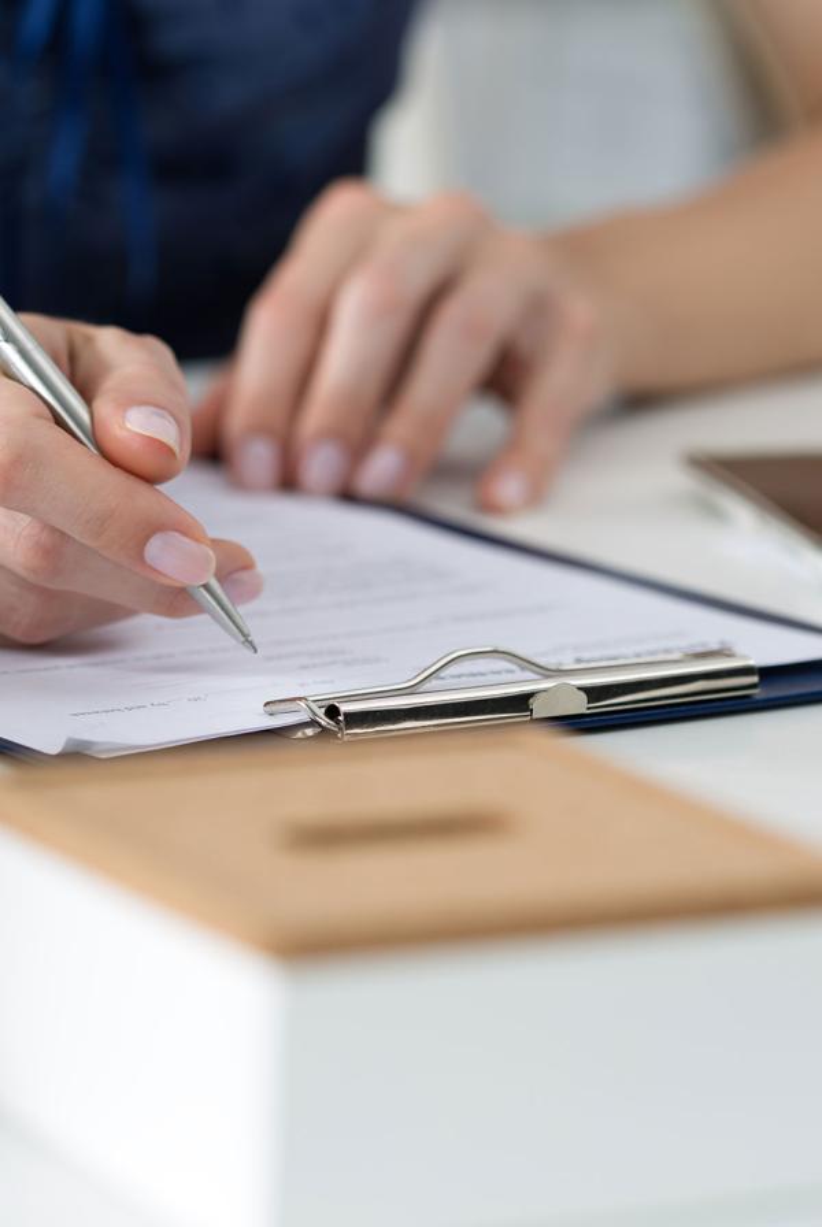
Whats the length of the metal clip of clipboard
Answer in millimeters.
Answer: 105
